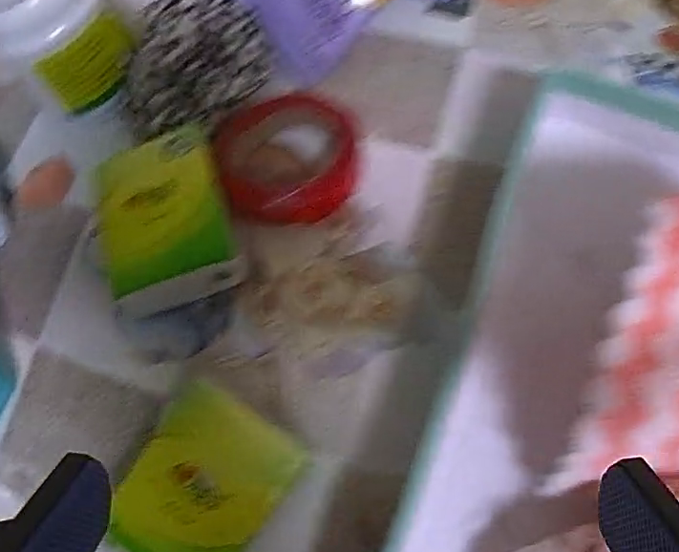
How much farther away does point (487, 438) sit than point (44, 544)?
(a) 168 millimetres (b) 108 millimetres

(b) 108 millimetres

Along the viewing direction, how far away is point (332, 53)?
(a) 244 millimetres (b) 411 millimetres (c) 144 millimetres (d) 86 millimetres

(a) 244 millimetres

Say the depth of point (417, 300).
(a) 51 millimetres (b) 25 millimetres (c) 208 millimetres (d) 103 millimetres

(c) 208 millimetres

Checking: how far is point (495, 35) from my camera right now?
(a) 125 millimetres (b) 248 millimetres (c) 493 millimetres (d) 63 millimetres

(b) 248 millimetres

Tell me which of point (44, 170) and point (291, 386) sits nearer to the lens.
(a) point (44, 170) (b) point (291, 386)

(b) point (291, 386)

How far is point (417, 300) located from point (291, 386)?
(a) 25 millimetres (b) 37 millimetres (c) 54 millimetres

(c) 54 millimetres

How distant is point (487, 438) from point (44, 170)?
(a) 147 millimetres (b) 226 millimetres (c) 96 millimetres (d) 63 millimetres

(b) 226 millimetres

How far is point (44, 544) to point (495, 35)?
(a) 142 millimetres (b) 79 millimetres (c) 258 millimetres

(c) 258 millimetres

